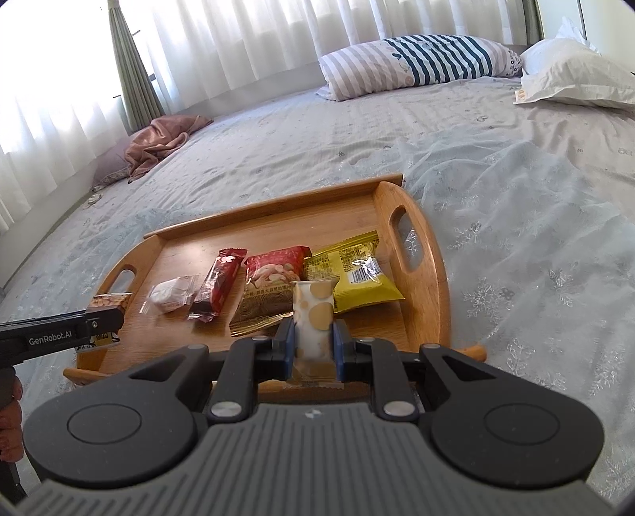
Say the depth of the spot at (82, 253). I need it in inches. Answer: 20.0 in
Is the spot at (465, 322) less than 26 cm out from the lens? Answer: Yes
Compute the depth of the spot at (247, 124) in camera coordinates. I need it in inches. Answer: 41.3 in
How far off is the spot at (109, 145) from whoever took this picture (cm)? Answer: 118.3 cm
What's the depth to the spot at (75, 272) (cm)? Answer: 44.4 cm
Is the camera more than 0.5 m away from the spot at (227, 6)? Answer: Yes
